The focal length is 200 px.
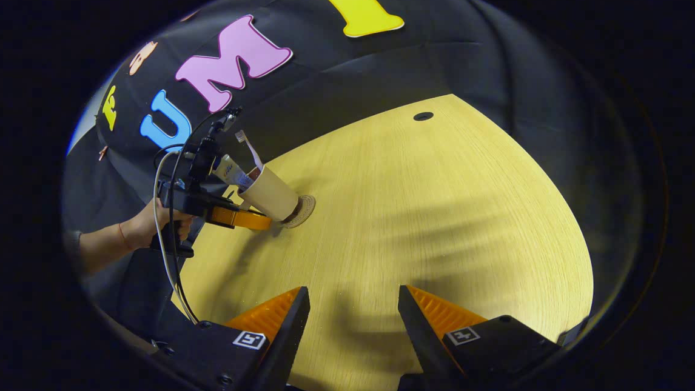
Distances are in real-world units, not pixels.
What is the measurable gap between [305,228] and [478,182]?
0.995ft

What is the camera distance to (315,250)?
0.977 feet

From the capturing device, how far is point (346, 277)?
234 mm

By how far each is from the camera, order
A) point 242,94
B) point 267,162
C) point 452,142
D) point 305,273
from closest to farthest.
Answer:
point 305,273 < point 452,142 < point 242,94 < point 267,162

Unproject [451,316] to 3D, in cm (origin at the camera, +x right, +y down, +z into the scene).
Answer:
(6.4, 8.2, 8.4)

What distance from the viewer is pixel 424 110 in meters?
0.47

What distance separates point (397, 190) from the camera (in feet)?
1.01

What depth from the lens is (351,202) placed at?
1.117ft

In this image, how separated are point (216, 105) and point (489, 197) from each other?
0.77m

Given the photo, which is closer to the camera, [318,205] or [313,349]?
[313,349]

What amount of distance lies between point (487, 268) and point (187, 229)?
441 mm

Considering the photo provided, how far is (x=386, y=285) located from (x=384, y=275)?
16mm

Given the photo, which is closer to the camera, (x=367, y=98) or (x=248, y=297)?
(x=248, y=297)

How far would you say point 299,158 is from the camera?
621 mm

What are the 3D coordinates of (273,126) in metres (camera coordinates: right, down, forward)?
(-0.255, -0.275, 0.611)

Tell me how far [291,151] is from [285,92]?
10.74 inches

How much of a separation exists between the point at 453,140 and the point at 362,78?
339 mm

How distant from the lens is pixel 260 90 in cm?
47.4

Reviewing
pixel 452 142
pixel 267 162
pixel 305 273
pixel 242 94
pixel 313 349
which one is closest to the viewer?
pixel 313 349

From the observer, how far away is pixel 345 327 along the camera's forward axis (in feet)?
0.59

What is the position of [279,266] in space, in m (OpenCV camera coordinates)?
(-0.121, 0.142, 0.310)

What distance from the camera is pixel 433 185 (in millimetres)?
277

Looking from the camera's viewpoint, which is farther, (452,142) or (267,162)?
(267,162)
